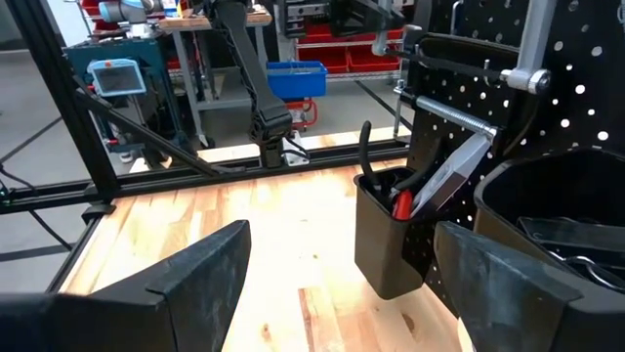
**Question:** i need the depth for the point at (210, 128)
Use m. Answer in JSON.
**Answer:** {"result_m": 2.828}

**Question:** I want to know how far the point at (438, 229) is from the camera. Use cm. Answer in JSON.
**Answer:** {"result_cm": 10.5}

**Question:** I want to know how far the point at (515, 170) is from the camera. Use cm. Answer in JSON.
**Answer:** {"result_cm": 18.9}

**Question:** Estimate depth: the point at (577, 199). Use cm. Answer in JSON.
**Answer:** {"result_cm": 20.8}

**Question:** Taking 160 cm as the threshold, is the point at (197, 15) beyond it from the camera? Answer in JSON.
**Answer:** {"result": true}

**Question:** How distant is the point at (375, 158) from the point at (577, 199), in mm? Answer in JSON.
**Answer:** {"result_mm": 573}

